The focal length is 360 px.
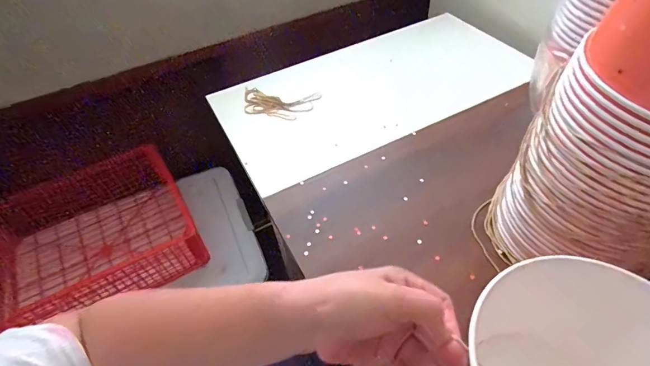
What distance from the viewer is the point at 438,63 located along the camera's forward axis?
73.6 cm

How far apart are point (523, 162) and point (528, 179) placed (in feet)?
0.066

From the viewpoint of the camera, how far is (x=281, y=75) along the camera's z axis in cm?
72.9

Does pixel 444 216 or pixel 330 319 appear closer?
pixel 330 319

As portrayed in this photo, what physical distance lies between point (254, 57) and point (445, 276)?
0.742 metres

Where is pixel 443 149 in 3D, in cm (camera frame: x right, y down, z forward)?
(18.0, -5.0, 54.5)

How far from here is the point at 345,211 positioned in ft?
1.572

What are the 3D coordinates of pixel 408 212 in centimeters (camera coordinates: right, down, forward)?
(10.9, 3.9, 47.2)

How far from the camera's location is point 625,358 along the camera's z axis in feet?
0.889

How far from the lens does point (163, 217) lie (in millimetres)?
1007

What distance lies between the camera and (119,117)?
2.152 ft

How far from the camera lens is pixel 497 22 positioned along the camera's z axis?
3.033 feet

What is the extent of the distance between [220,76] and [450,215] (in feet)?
2.280

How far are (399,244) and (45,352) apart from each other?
35.0cm

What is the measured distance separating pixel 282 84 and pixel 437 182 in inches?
15.23

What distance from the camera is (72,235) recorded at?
0.936 metres

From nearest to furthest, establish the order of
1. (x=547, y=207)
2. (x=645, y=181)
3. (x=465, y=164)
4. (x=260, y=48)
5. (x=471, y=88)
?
(x=645, y=181)
(x=547, y=207)
(x=465, y=164)
(x=471, y=88)
(x=260, y=48)

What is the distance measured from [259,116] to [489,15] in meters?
0.677

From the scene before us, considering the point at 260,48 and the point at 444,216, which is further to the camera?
the point at 260,48

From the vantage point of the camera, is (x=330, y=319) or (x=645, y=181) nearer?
(x=330, y=319)

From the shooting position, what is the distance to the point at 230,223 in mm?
1240

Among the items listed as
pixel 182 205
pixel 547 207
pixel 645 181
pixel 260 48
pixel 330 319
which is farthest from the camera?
pixel 182 205

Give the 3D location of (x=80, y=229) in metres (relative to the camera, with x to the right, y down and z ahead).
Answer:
(-0.639, 0.121, 0.941)
